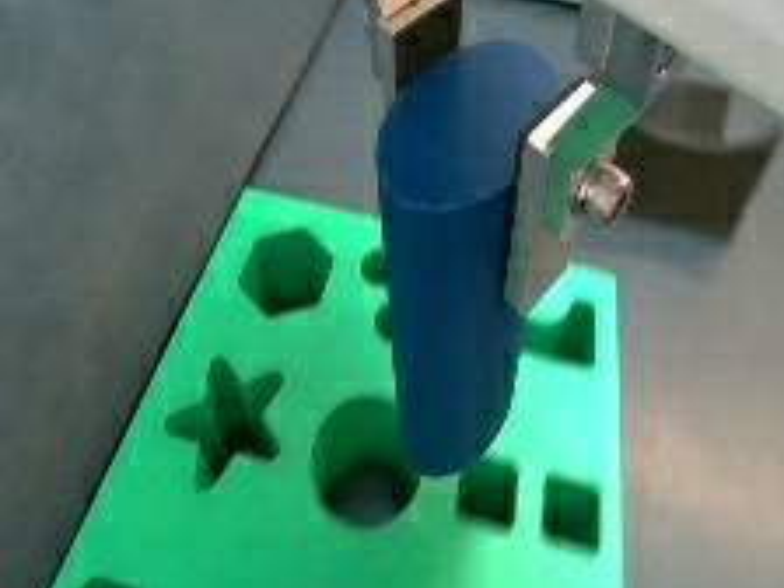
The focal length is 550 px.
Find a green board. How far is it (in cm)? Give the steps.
Pixel: (229, 547)
Opposite edges: (106, 482), (617, 482)
Size in pixels = 617 - 106 = 511 px
Real size ≈ 23.7 cm
Distance from the camera = focal length · real size / size in pixels = 550 · 23.7 / 511 = 25.5 cm
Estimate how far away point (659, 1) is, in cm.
7.1
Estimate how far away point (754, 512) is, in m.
0.31
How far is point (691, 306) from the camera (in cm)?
38.8
